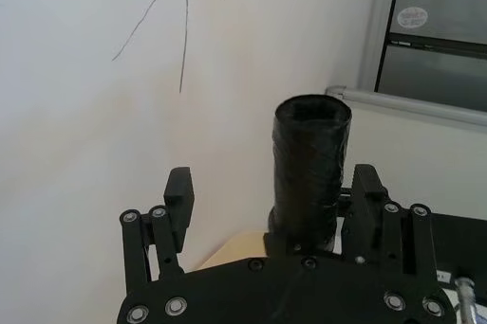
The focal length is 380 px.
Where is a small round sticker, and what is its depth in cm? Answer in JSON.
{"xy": [411, 17], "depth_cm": 96.5}
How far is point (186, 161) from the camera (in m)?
0.38
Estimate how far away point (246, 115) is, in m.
0.47
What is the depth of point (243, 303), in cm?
11.6
